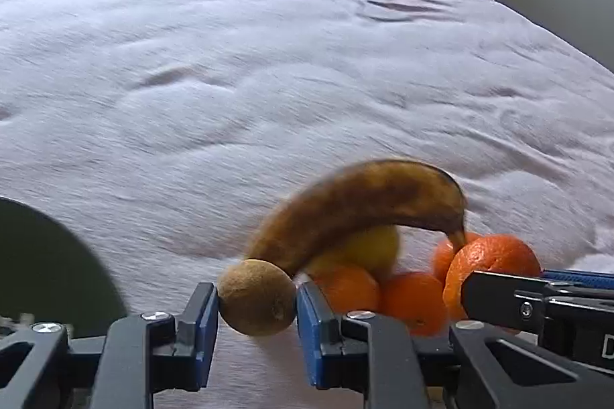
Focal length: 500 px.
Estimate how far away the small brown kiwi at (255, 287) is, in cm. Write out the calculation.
Actual size ≈ 2.4 cm
Edge pixels: (255, 260), (255, 337)
Size in pixels = 337 - 260 = 77 px
Distance = focal length × actual size / size in pixels = 500 × 2.4 / 77 = 15.6 cm
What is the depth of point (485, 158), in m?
0.451
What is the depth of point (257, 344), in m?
0.284
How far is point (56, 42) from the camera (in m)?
0.561
